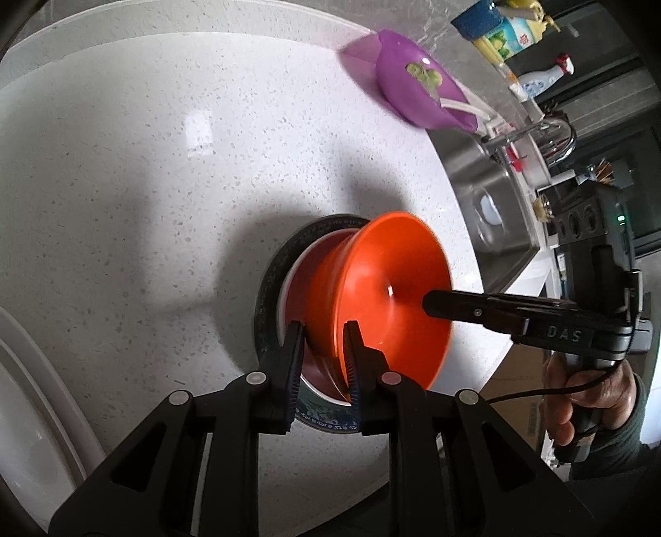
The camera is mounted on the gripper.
From the viewpoint of this photo, the dark blue patterned plate seen at 268,280 is 0.147 metres away.
The distance between the lens and the purple bowl seen at 409,95 is 0.317 metres.
The z-distance from the camera to the point at 296,298 is 0.148 metres.
When the orange bowl seen at 384,280 and the point at 290,316 are compared by camera distance, the farther is the orange bowl seen at 384,280.
The estimated distance from the point at 280,276 to the purple bowl seen at 409,95 is 0.360 metres.
The steel sink seen at 488,194 lies at roughly 1.026 metres from the camera.
As far as I can tell, the white bowl seen at 286,289 is 0.147 metres from the camera.
The camera sees the point at 334,86 at a depth of 0.313 metres.
